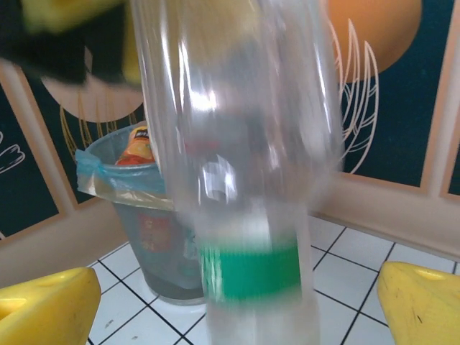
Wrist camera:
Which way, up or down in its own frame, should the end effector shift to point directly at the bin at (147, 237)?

down

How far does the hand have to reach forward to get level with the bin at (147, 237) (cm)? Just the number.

28.1

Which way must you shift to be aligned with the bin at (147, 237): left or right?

left

